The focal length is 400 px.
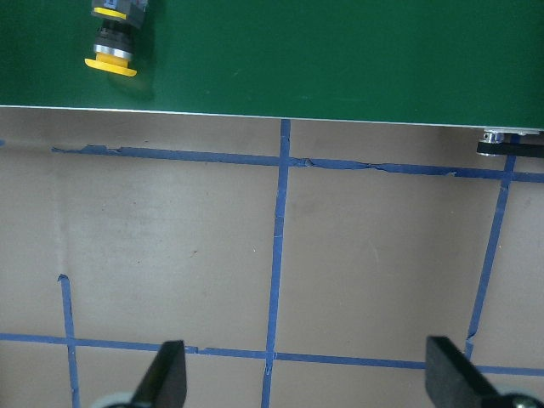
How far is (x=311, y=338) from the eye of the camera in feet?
1.559

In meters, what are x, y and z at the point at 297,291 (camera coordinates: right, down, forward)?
(0.028, 0.101, 0.460)

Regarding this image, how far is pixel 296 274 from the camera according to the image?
45.4cm

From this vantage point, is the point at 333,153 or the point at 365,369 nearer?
the point at 333,153

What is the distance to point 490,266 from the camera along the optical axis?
44.6 cm

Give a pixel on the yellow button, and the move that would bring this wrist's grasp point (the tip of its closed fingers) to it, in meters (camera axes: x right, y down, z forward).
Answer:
(114, 42), offset (-0.139, -0.187, 0.156)

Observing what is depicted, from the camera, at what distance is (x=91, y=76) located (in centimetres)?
33.3

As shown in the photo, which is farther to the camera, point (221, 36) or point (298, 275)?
point (298, 275)

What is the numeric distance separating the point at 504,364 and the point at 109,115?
1.769ft

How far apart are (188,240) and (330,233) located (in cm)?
16.0

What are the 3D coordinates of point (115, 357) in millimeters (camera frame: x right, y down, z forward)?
(-197, 190, 489)

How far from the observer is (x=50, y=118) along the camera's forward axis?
415 mm

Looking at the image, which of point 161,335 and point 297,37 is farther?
point 161,335

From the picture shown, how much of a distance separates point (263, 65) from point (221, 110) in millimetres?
50

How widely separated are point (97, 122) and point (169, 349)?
345 mm

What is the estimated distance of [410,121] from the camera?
0.334 m

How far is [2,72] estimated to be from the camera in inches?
13.11

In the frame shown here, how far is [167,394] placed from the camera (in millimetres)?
120
